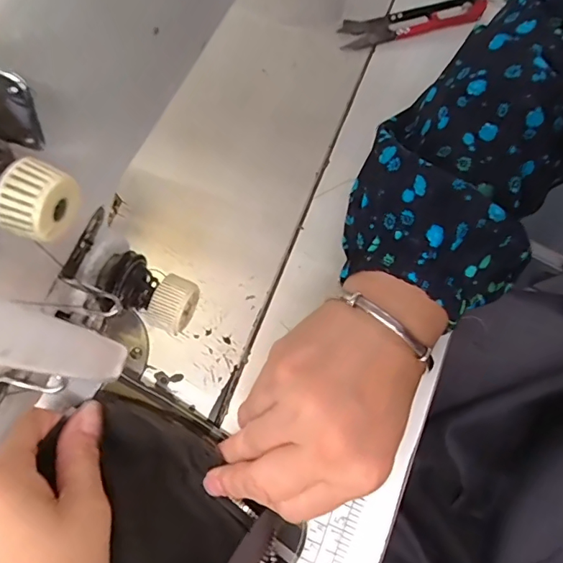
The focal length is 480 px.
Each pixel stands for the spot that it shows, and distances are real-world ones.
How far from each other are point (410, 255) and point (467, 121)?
0.085 metres

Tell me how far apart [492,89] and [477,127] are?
2.1 cm

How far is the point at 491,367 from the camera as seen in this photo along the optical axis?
0.452 m

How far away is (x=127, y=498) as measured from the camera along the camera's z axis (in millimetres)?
262

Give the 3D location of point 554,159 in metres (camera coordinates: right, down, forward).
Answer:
(0.149, -0.067, 0.263)

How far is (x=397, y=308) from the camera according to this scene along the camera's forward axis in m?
0.243

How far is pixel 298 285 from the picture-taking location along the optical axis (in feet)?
1.003

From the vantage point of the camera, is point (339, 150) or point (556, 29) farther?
point (339, 150)

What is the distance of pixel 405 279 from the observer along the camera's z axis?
235 millimetres

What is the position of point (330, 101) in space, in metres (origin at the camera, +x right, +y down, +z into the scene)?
(0.035, -0.128, 0.341)

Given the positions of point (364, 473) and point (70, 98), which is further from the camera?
point (364, 473)

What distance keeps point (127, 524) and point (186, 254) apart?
0.156 metres

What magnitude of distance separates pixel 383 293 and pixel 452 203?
55mm

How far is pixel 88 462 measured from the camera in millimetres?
249

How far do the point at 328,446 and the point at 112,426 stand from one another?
0.133 m

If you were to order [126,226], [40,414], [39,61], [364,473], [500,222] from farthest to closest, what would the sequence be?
[126,226] > [40,414] > [500,222] > [364,473] > [39,61]

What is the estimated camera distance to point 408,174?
24.0 cm

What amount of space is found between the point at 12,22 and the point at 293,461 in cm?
19.1

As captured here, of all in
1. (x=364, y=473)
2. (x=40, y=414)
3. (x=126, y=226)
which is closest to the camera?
(x=364, y=473)

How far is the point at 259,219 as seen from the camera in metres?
0.313

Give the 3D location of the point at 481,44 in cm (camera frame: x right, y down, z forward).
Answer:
(11.4, -13.6, 27.3)

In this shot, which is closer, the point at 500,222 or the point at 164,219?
the point at 500,222

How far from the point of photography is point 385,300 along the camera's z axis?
0.801ft
